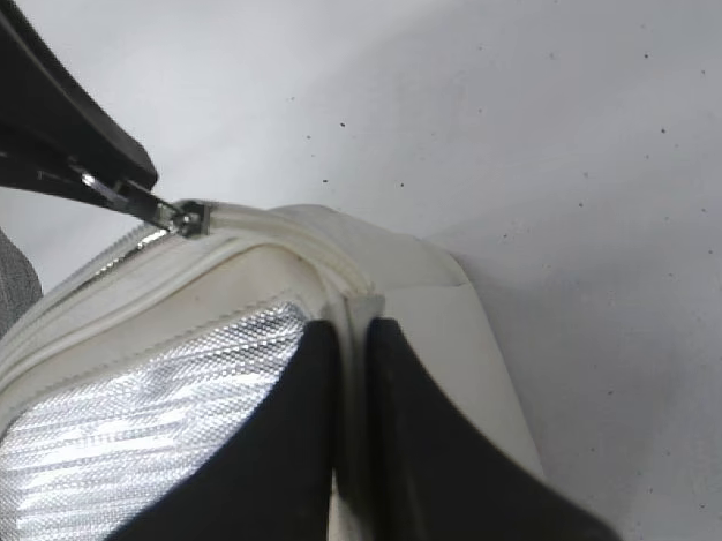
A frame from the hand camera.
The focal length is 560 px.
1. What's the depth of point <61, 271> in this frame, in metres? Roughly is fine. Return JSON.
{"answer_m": 0.34}
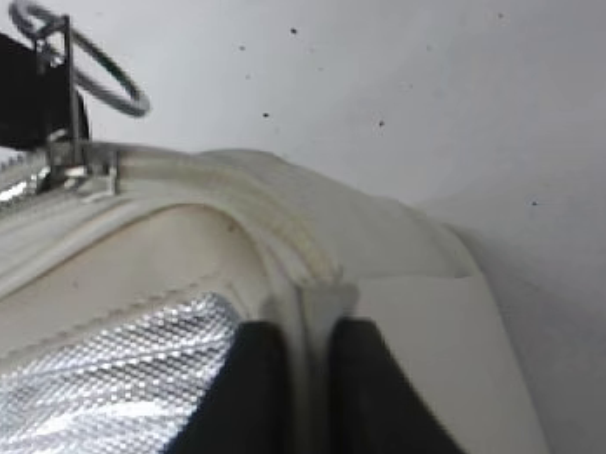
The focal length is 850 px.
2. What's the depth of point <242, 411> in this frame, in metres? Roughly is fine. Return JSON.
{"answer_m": 0.09}
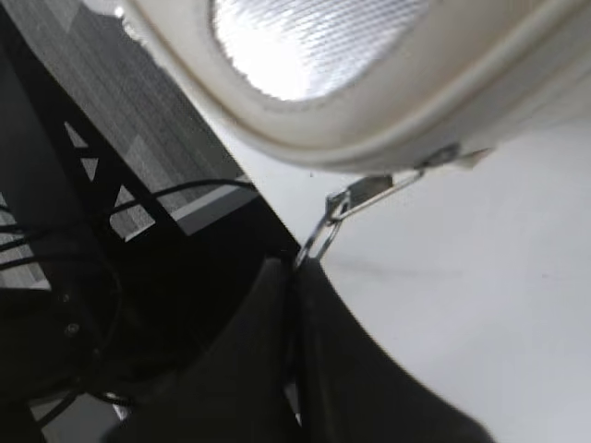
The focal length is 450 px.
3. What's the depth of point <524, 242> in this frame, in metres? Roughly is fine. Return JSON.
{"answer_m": 0.20}
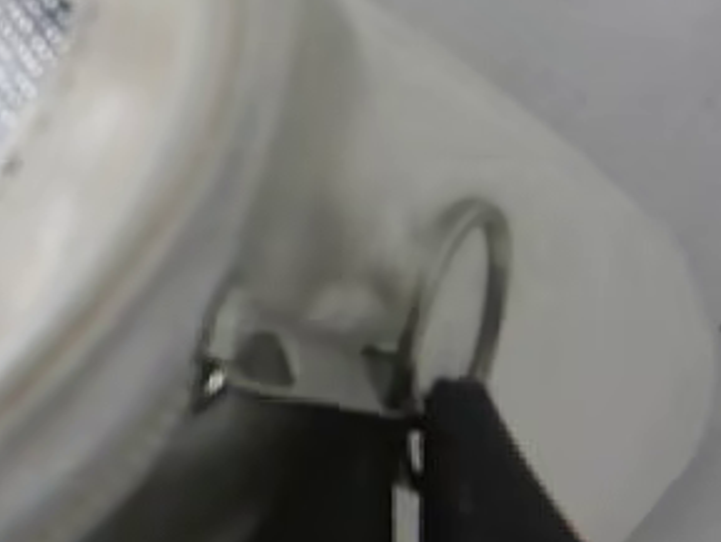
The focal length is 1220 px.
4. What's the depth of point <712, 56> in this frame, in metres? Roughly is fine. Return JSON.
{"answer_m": 0.20}
